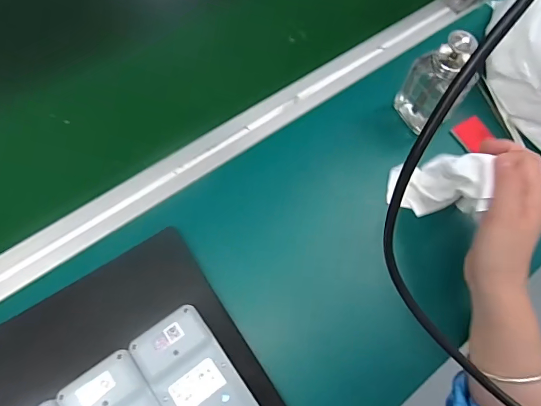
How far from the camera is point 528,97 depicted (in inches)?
16.81

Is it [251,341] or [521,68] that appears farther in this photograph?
[521,68]

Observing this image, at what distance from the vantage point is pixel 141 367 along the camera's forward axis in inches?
13.55

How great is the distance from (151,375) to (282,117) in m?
0.296

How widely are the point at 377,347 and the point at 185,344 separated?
0.571 feet

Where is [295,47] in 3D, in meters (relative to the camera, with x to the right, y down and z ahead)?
(0.052, -0.307, 0.803)

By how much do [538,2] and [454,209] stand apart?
224 millimetres

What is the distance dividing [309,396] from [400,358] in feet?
0.299

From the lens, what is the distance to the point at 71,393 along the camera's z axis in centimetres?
33.7

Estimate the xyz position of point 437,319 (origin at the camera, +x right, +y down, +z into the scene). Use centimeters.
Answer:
(17.2, 11.9, 40.2)

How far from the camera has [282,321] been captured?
38.3 centimetres

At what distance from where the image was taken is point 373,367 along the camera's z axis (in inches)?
14.56

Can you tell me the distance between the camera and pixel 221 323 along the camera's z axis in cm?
38.1

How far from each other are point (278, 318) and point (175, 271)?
109 mm

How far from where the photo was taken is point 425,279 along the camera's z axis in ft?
1.367

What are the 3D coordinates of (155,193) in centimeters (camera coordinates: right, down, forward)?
(-11.7, -1.0, 43.2)

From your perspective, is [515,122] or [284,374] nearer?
[284,374]

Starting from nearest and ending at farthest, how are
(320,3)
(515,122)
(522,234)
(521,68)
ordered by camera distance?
(522,234), (521,68), (515,122), (320,3)

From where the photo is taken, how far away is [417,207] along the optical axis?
426 mm

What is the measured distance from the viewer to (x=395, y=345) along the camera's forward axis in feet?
1.220

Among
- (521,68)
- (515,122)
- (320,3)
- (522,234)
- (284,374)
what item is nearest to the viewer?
(522,234)

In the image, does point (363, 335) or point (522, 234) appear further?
point (363, 335)

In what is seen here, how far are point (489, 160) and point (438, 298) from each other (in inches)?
6.17
